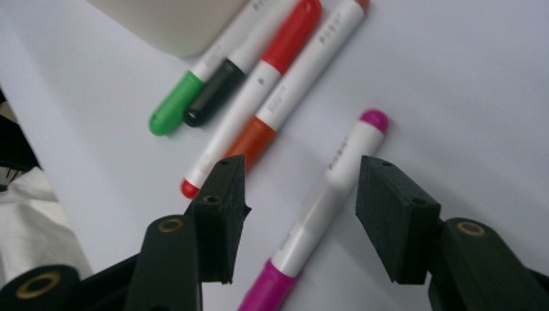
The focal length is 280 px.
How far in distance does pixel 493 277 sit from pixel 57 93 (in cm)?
31.8

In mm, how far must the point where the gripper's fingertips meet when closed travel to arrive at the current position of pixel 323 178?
36

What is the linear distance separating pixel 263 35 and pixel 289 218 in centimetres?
11.1

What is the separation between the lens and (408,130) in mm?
141

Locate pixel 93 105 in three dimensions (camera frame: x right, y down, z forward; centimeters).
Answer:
(-14.9, -4.1, 23.0)

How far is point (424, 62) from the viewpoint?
144mm

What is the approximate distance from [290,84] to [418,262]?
112mm

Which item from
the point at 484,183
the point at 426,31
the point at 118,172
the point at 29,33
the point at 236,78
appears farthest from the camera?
the point at 29,33

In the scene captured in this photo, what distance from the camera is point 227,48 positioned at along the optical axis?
0.18m

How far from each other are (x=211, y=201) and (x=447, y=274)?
60 mm

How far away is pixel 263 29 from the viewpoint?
0.570 ft

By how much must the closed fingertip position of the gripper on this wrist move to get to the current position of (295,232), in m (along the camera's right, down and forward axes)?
(0.002, 0.032, 0.029)

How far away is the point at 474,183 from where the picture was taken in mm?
127

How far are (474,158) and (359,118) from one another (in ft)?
0.18

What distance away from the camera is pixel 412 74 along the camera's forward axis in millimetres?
145

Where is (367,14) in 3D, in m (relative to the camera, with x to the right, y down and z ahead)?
(0.053, -0.080, 0.159)

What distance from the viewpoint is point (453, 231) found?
6.5cm

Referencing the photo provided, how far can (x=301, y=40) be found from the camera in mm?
164

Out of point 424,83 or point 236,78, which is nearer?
point 424,83

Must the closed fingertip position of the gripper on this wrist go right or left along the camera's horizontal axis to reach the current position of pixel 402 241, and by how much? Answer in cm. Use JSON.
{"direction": "right", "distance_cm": 2.4}

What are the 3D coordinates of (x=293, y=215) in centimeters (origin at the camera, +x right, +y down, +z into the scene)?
(1.0, 3.3, 15.3)

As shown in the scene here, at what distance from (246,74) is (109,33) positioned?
150 mm

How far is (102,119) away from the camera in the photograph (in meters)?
0.22

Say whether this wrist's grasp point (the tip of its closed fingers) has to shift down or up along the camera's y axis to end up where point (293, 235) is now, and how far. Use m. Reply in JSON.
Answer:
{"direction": "down", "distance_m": 0.034}

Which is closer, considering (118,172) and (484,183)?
(484,183)

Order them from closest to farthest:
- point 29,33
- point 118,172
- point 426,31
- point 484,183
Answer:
point 484,183 < point 426,31 < point 118,172 < point 29,33
